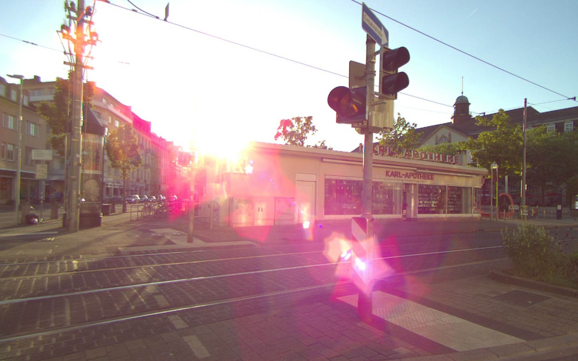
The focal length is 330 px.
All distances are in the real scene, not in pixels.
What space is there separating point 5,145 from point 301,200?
37134mm

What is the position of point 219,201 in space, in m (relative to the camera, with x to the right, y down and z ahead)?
(-3.30, 0.97, 15.67)

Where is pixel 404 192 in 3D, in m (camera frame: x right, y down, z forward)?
(8.15, 0.83, 23.67)

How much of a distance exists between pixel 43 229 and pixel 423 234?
1496cm

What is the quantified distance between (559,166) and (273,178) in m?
51.3

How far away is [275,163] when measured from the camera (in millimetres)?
17418

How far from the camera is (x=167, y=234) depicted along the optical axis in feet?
36.2

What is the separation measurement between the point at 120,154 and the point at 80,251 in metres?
22.7

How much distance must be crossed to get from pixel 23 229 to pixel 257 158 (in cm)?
986

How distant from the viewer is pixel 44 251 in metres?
7.82

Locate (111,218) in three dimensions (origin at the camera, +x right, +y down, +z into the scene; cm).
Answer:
(-969, 200, 1801)

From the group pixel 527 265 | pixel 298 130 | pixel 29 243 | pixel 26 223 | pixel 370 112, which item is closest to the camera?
pixel 370 112

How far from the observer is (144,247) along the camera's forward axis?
351 inches

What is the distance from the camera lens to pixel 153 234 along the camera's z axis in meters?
11.1

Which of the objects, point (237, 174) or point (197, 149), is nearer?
point (197, 149)

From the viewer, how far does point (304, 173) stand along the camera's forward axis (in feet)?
60.5

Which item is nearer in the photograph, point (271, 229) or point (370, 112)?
point (370, 112)

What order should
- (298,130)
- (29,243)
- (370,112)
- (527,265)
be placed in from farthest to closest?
(298,130) > (29,243) > (527,265) > (370,112)

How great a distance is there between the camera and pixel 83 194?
14.4 m

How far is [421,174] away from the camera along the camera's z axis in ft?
77.6

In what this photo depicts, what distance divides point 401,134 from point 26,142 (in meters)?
43.7

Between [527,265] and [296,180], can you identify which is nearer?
[527,265]

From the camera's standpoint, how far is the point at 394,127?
1405 inches
